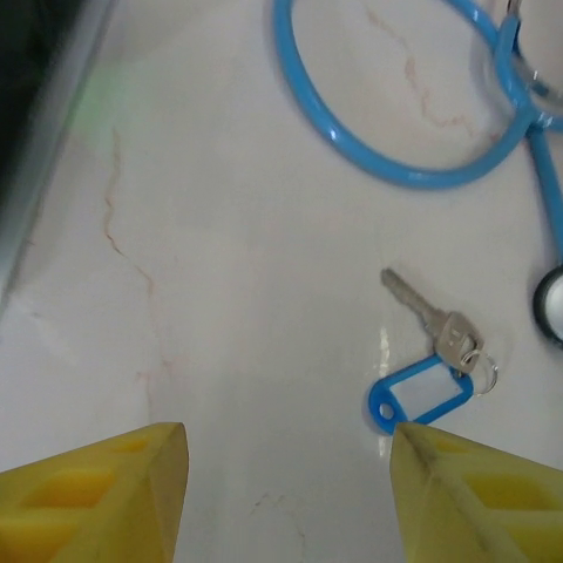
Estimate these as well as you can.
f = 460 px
### Ranking the objects by how close they appear to the image's bottom edge, closest first, does the blue stethoscope at (427, 177) rank above the blue tag at (426, 372)? Return JSON.
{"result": "no"}

### If the photo were rotated 360 degrees, which side would the blue tag at (426, 372) end up on, left or right? Return JSON.
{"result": "right"}

